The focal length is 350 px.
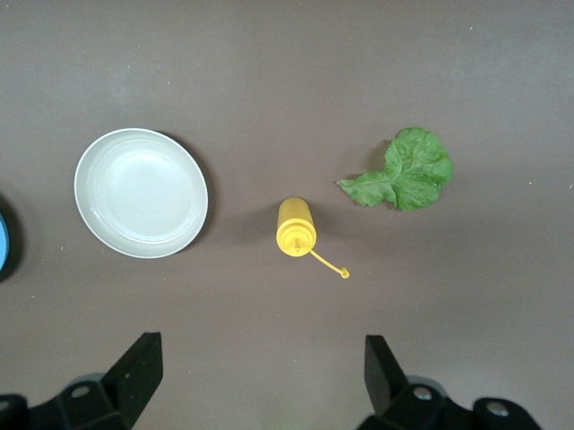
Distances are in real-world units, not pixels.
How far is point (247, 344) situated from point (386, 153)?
0.399 meters

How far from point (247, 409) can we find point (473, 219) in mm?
529

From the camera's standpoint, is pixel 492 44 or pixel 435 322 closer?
pixel 492 44

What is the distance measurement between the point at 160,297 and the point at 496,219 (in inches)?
22.36

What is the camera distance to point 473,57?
19.21 inches

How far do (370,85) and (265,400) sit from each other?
576mm

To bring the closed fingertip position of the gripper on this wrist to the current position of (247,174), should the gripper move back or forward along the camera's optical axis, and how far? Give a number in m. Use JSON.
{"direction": "forward", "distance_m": 0.368}

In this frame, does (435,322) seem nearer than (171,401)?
Yes

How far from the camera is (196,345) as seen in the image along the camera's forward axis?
61.2 cm

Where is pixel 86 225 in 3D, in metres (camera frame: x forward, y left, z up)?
(0.553, 0.325, -0.014)

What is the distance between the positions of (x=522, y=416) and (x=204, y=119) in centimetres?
49.9

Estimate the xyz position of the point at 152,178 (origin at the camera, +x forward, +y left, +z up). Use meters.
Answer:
(0.527, 0.209, 0.058)

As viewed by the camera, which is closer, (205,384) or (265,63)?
(265,63)

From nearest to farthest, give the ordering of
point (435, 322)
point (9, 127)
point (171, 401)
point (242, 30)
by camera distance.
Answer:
point (242, 30)
point (9, 127)
point (435, 322)
point (171, 401)

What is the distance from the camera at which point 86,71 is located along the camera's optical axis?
49.2cm

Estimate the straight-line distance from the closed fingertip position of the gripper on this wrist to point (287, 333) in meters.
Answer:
0.465

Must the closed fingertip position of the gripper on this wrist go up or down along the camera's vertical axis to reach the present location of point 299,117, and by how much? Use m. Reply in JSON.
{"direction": "up", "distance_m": 0.205}

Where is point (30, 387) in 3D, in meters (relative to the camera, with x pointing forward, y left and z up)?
(0.634, 0.478, -0.315)

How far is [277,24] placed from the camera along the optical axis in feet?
1.564

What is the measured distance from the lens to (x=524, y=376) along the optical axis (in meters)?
0.630

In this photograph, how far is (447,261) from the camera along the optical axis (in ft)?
1.869

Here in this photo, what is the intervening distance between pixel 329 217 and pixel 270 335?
236 millimetres

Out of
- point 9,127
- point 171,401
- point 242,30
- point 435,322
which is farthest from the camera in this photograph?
point 171,401

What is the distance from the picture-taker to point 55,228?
55.4cm

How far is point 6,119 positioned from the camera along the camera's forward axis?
510 millimetres

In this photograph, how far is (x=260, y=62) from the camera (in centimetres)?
48.9

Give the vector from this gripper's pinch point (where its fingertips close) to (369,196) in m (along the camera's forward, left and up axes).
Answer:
(0.368, -0.134, 0.091)
